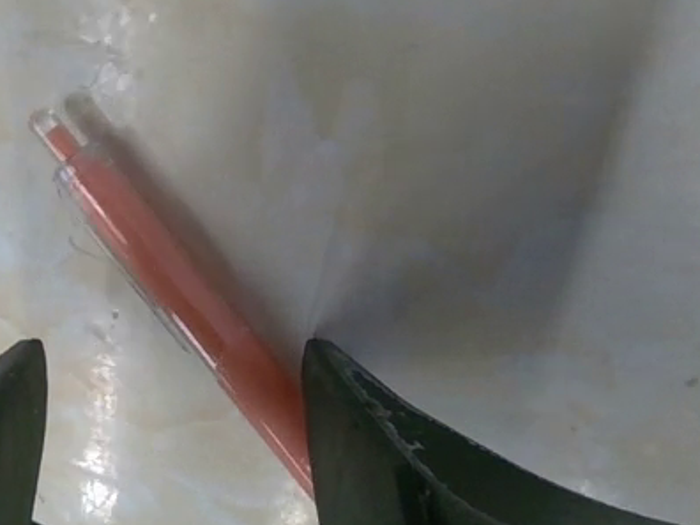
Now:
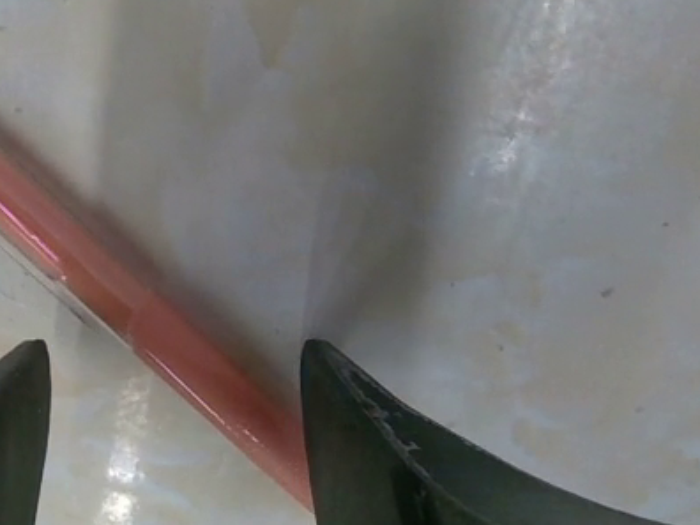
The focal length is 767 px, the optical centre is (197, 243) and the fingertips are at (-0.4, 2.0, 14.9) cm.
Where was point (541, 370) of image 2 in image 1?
[621, 457]
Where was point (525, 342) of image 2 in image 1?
[601, 425]
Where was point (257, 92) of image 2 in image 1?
[312, 158]
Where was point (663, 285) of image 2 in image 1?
out of view
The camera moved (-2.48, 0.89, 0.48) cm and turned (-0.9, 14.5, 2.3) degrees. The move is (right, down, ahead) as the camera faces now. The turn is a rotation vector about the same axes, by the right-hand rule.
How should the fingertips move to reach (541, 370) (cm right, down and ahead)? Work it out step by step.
In image 1: (621, 457)
Lens distortion: small
With the camera's turn undone = (621, 457) rotated by (0.9, -14.5, -2.3) degrees = (400, 412)
Shift in x = 400 - 541 = -141 px
Pixels from centre = 400 - 197 = 203 px
Depth = (focal length * move right - pixels from centre * move ahead) / shift = (767 * (-2.48) - 203 * 0.48) / (-141) = (-1902.16 - 97.44) / (-141) = -1999.6 / (-141) = 14.2 cm
Right of the camera = (x - centre x) * depth / focal length = (541 - 197) * 14.2 / 767 = 6.4 cm
Down from the camera = (y - centre y) * depth / focal length = (370 - 243) * 14.2 / 767 = 2.4 cm
From the fingertips = (right, down, depth) - fingertips = (6.4, 2.4, 14.2) - (-0.4, 2.0, 14.9) = (6.8, 0.4, -0.7) cm
Between the fingers? no
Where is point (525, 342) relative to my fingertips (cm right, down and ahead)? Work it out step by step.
In image 1: (601, 425)
Lens distortion: small
With the camera's turn undone = (601, 425) rotated by (0.9, -14.5, -2.3) degrees = (383, 385)
Shift in x = 383 - 525 = -142 px
Pixels from centre = 383 - 197 = 186 px
Depth = (focal length * move right - pixels from centre * move ahead) / shift = (767 * (-2.48) - 186 * 0.48) / (-142) = (-1902.16 - 89.28) / (-142) = -1991.44 / (-142) = 14.0 cm
Right of the camera = (x - centre x) * depth / focal length = (525 - 197) * 14.0 / 767 = 6.0 cm
Down from the camera = (y - centre y) * depth / focal length = (342 - 243) * 14.0 / 767 = 1.8 cm
From the fingertips = (right, down, depth) - fingertips = (6.0, 1.8, 14.0) - (-0.4, 2.0, 14.9) = (6.4, -0.2, -0.9) cm
Between the fingers? no
